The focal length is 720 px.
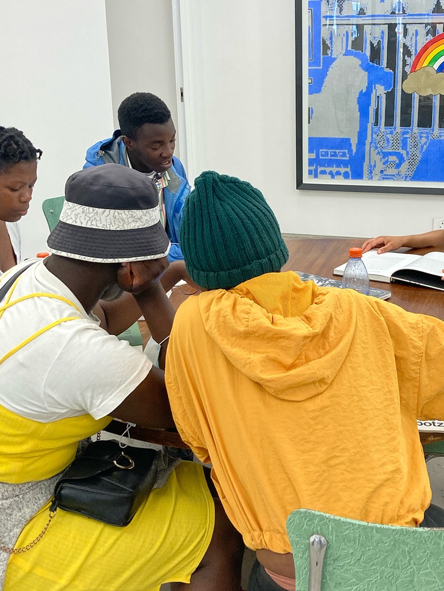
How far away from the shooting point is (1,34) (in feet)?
10.5

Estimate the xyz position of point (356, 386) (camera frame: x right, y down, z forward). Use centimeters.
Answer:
(21, 14, 111)

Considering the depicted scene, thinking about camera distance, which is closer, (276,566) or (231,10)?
(276,566)

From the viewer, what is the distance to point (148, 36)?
5197 mm

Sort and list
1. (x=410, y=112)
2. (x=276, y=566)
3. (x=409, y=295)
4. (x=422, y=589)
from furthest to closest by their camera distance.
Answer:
(x=410, y=112), (x=409, y=295), (x=276, y=566), (x=422, y=589)

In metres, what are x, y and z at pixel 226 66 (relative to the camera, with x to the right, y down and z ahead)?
(0.03, -1.61, 5.01)

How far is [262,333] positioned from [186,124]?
14.2 ft

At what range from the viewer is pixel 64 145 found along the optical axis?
3723 mm

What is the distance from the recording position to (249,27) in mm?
4868

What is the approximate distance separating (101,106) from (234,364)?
3201mm

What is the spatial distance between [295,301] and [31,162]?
137 cm

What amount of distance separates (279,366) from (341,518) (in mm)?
231

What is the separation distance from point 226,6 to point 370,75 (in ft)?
3.67

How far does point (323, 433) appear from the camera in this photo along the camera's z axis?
3.65 ft

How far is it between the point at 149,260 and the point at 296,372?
0.41 meters

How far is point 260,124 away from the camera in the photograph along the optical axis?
5.05 m

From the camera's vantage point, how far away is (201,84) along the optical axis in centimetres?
511

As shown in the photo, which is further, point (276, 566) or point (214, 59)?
point (214, 59)

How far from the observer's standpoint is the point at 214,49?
5.00 meters

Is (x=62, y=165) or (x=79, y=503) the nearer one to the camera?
(x=79, y=503)

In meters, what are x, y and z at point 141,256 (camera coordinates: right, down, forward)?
(-0.15, -0.07, 1.32)

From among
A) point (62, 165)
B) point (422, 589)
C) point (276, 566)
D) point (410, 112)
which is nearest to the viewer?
point (422, 589)

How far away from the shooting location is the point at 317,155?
195 inches
